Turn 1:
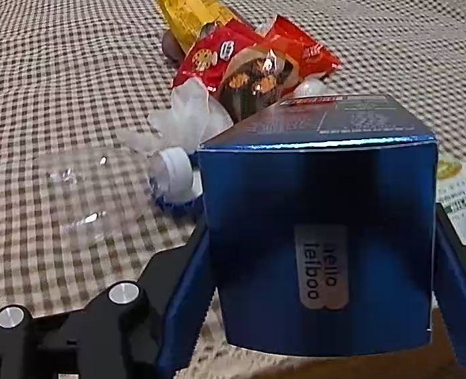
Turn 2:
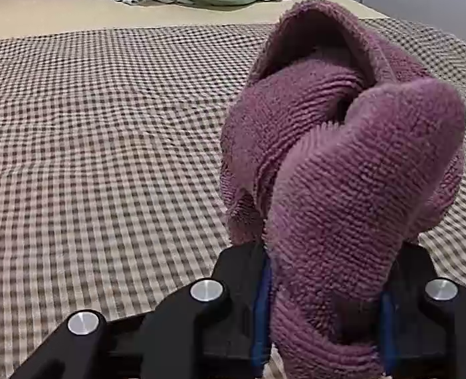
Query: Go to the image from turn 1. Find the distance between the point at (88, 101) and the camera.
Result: Looking through the camera, the point at (88, 101) is about 42.4 cm away.
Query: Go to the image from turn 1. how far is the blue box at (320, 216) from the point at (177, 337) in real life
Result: The distance separating the point at (177, 337) and the blue box at (320, 216) is roughly 4.6 cm.
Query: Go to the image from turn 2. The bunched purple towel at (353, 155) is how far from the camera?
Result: The bunched purple towel at (353, 155) has a depth from the camera of 7.5 cm.
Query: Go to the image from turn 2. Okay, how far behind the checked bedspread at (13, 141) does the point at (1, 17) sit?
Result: Seen from the camera, the point at (1, 17) lies further off than the checked bedspread at (13, 141) by about 45.4 cm.
